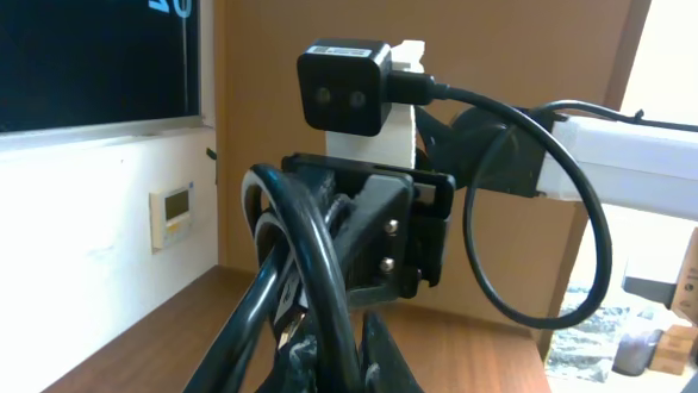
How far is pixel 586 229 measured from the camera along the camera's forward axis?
79.9 centimetres

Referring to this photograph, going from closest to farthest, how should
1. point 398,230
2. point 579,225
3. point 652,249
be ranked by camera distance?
point 398,230, point 579,225, point 652,249

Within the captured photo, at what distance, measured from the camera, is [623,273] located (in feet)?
7.713

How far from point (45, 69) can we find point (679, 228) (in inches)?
116.83

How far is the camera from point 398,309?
0.919 meters

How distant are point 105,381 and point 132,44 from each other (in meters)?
0.602

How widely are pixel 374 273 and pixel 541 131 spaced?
0.433ft

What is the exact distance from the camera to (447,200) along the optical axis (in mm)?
208

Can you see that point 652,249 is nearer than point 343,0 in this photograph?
No

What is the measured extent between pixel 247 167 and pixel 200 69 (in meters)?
0.258

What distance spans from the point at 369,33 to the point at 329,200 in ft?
2.336

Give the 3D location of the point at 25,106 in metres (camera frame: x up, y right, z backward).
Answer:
(0.132, -0.474, -0.562)

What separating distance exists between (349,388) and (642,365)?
2.731 m

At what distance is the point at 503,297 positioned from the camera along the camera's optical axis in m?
0.884

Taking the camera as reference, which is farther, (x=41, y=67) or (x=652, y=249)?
(x=652, y=249)

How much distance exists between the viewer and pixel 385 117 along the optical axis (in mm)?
200

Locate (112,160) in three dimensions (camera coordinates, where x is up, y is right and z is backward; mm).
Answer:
(63, -412, -672)

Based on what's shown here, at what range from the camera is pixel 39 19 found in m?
0.563

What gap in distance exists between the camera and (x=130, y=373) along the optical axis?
2.144 ft

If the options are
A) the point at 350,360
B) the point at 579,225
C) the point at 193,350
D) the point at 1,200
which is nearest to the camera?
the point at 350,360

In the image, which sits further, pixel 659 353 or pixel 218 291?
pixel 659 353

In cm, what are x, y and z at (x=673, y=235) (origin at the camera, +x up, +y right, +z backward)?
(-23.1, 194.0, -227.8)

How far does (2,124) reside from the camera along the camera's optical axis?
538 millimetres
